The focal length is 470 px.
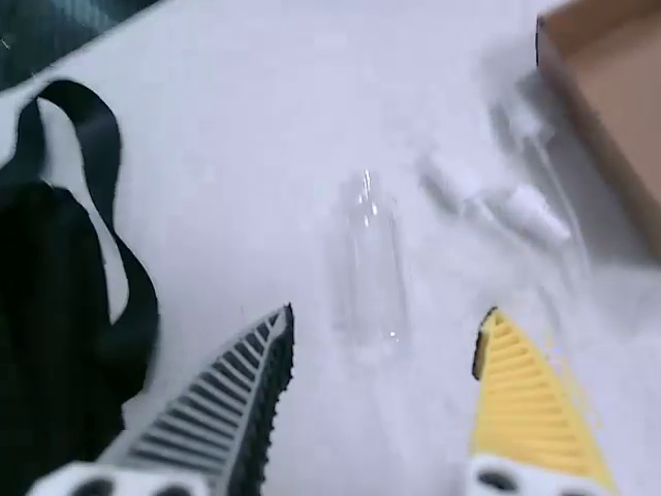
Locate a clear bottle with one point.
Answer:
(367,271)

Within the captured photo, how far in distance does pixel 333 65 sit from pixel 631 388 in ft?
1.034

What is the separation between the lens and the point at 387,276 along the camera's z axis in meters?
0.317

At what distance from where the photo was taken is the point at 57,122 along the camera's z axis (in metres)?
0.481

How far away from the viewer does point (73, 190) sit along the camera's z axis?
0.439 metres

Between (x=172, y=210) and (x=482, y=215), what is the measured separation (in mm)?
263

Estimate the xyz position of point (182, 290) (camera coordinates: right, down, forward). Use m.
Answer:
(-0.121, 0.035, 0.382)

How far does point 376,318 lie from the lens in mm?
311

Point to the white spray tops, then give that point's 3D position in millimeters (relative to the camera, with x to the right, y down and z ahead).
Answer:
[495, 202], at (108, -30, 305)

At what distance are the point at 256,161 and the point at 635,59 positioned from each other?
0.919 ft

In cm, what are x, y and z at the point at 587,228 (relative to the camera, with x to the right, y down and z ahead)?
(15.4, -1.2, 28.1)

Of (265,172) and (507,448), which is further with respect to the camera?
(265,172)

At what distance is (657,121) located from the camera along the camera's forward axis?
0.286 meters

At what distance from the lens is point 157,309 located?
38.0cm

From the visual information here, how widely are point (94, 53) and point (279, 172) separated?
12.56 inches

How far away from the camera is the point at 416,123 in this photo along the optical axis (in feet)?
1.136

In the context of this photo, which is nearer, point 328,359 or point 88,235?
point 328,359

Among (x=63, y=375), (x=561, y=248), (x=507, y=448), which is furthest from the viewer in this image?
(x=63, y=375)

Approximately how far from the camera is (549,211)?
0.956 ft
